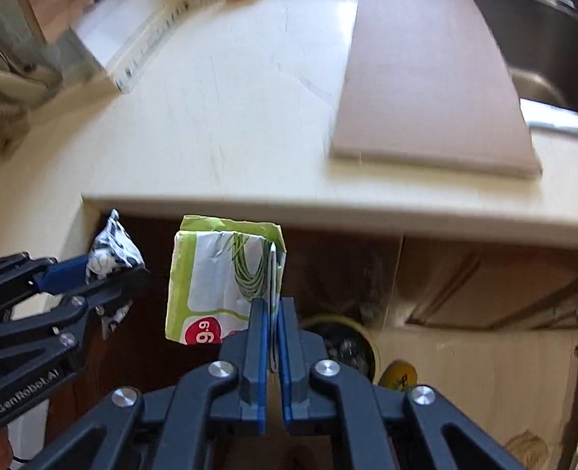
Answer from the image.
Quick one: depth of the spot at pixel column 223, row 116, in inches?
11 in
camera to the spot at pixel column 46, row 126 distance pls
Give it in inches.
18 in
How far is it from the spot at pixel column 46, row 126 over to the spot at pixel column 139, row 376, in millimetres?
503 mm
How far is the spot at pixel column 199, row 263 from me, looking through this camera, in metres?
0.13 m
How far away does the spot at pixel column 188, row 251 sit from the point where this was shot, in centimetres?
13 cm
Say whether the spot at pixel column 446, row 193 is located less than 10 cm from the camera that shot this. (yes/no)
no
